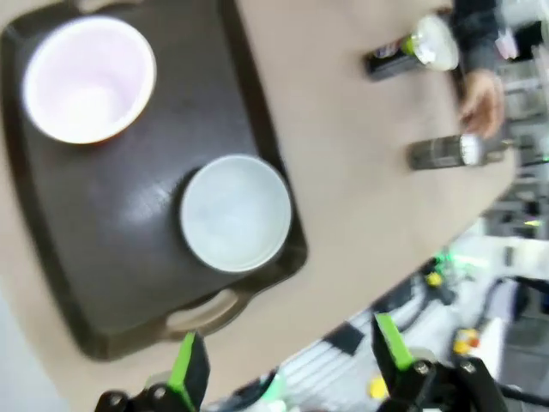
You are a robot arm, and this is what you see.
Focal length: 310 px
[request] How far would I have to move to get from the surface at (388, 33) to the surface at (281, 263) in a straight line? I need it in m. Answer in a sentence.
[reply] From the surface at (388, 33) to the surface at (281, 263) it is 0.436 m.
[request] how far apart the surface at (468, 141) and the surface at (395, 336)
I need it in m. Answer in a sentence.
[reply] As the crow flies, the surface at (468, 141) to the surface at (395, 336) is 0.429 m.
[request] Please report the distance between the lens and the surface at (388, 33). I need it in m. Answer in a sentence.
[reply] The camera is separated from the surface at (388, 33) by 0.460 m.
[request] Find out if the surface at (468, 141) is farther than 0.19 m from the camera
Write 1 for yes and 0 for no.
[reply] 1
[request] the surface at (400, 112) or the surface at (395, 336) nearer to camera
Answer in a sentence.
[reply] Depth-wise, of the surface at (400, 112) and the surface at (395, 336), the nearer is the surface at (395, 336).
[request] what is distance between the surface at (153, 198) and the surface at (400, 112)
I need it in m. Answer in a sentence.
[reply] As the crow flies, the surface at (153, 198) to the surface at (400, 112) is 0.411 m.
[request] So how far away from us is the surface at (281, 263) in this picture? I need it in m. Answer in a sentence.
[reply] As far as I can tell, the surface at (281, 263) is 0.377 m from the camera.
